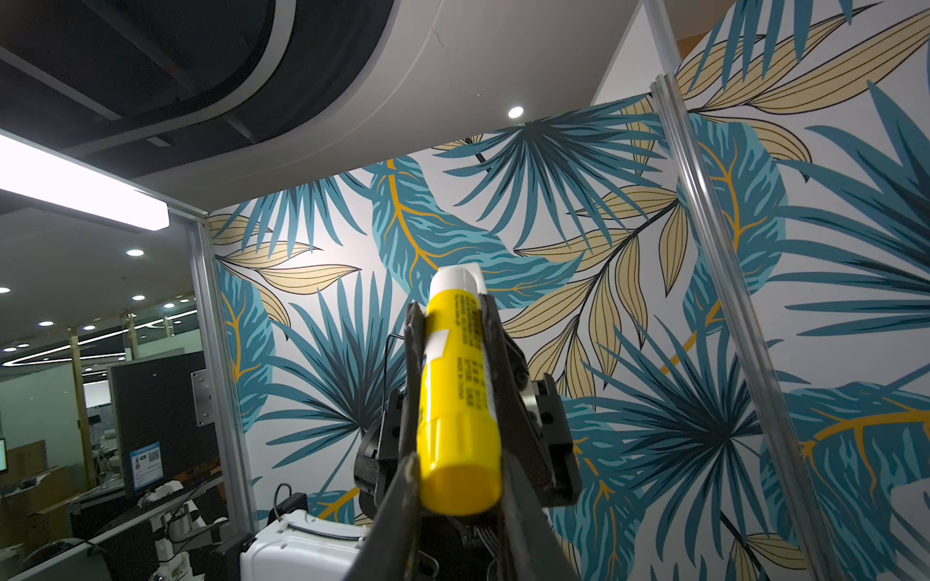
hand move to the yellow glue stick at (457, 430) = 1 mm to the left, 19 mm up, 3 mm back
